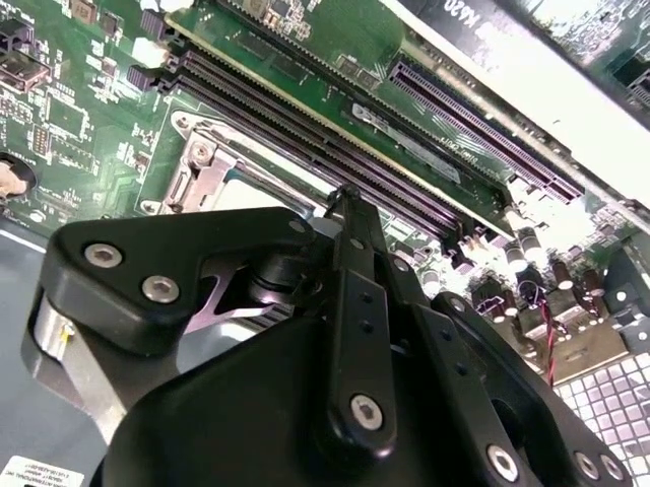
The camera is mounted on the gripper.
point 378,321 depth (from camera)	8.6 cm
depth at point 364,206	14.8 cm
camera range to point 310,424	6.4 cm
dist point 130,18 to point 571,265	21.6 cm
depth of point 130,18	14.3 cm
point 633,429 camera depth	15.8 cm
